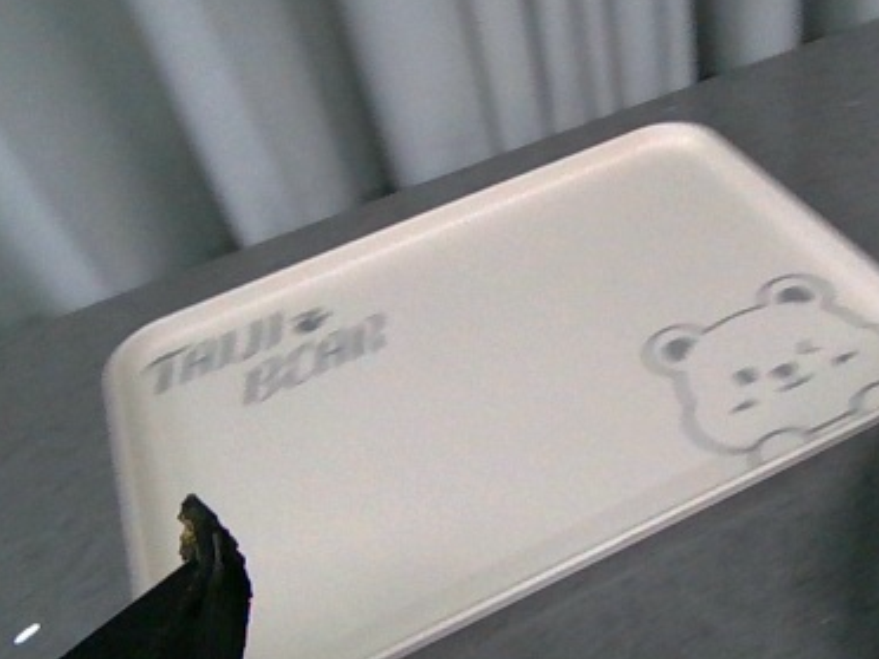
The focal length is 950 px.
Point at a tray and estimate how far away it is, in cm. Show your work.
Location: (443, 412)
Opposite edges: (131, 561), (822, 221)
Size in the image = sqrt((822 - 131)^2 + (561 - 221)^2) = 770 px
Real size ≈ 39.3 cm
Depth = focal length * real size / size in the image = 950 * 39.3 / 770 = 48.5 cm
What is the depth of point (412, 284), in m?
0.564
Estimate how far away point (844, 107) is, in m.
0.628
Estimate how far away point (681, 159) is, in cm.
61.4
